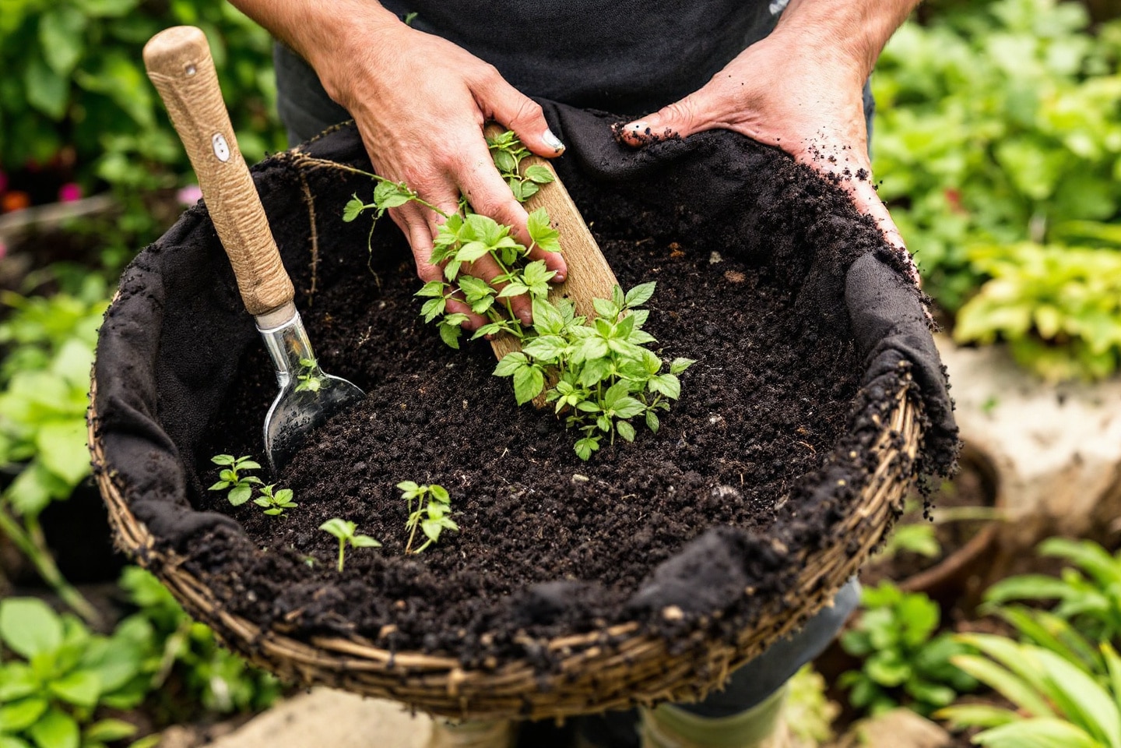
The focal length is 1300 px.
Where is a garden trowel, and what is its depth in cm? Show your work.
Location: (244, 238)
Edge pixels: (170, 29), (312, 426)
Size in pixels = √((312 − 170)² + (426 − 29)²) = 422 px
True size ≈ 24.7 cm
Distance = focal length × true size ÷ size in pixels = 1300 × 24.7 ÷ 422 = 76.1 cm
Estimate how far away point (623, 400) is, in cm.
80.7
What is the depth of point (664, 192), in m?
0.90
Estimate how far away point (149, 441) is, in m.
0.71
